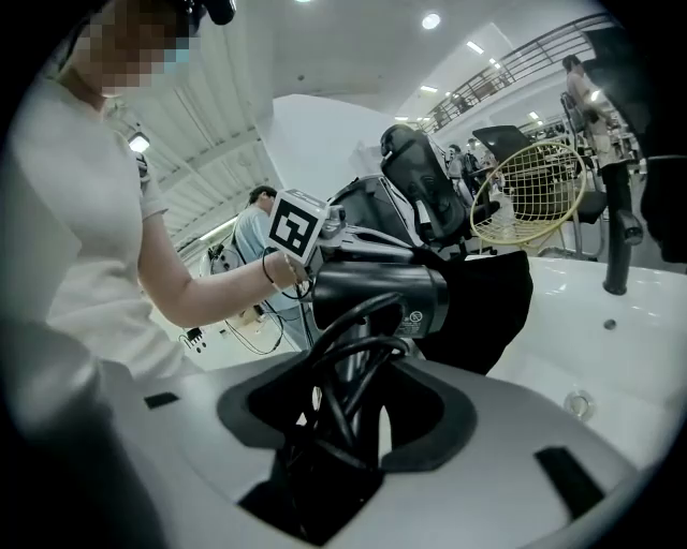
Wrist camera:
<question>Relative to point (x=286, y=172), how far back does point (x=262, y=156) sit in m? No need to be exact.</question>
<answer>0.8 m</answer>
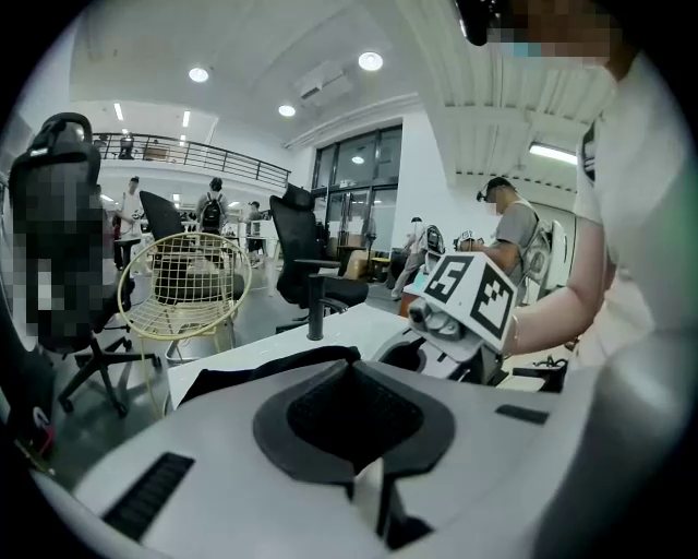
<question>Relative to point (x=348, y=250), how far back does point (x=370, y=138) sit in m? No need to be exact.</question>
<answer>2.9 m</answer>
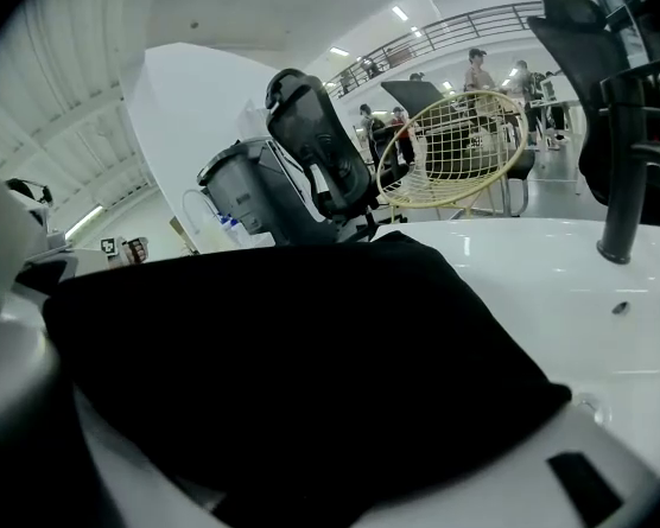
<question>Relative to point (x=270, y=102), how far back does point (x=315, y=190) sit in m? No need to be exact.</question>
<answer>0.3 m</answer>
